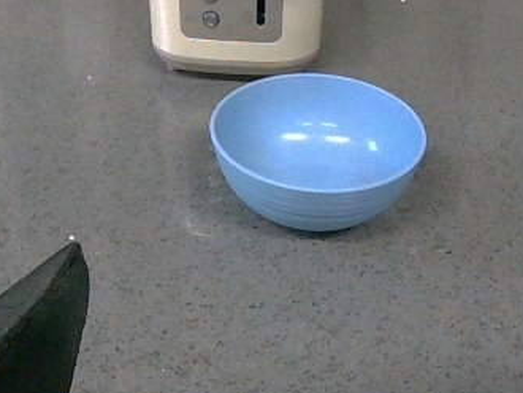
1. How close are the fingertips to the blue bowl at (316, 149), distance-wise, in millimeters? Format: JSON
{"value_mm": 359}
